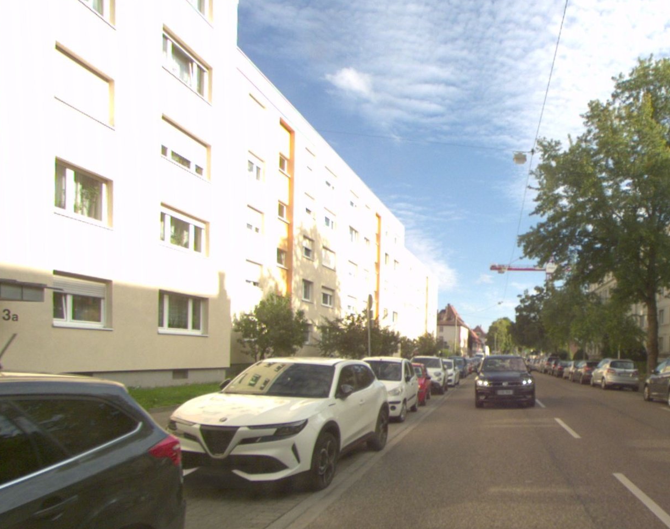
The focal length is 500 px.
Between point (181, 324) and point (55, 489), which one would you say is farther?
point (181, 324)

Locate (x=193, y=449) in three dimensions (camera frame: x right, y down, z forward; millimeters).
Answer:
(-1374, 1909, 5536)

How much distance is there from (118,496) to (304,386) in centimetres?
555

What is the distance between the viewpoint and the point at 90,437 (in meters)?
3.12

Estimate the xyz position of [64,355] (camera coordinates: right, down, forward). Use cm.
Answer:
(-633, 244, 1484)

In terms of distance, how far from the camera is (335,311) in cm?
3825

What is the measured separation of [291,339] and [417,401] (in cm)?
1288

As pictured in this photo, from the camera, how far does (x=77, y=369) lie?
1510cm

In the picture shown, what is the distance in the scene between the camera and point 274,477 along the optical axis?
17.3ft

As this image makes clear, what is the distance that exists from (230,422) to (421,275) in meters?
74.5

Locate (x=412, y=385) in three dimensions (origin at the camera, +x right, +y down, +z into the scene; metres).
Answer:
(2.04, 3.13, 12.96)

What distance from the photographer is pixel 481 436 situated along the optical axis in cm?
953

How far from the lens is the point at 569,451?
285 inches

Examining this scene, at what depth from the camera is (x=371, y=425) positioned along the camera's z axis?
7645 mm

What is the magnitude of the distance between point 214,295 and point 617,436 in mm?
15689

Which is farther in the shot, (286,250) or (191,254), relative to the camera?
(286,250)

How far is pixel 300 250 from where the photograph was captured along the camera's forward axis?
110 feet

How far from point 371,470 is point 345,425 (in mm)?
1277

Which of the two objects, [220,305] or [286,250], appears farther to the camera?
[286,250]

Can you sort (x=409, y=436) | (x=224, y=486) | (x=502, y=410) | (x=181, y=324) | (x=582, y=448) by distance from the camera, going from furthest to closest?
(x=181, y=324) → (x=502, y=410) → (x=409, y=436) → (x=582, y=448) → (x=224, y=486)

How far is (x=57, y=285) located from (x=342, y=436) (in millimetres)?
11091

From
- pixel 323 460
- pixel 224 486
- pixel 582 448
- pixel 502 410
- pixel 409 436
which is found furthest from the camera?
pixel 502 410

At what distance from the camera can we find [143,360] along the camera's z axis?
56.4 feet
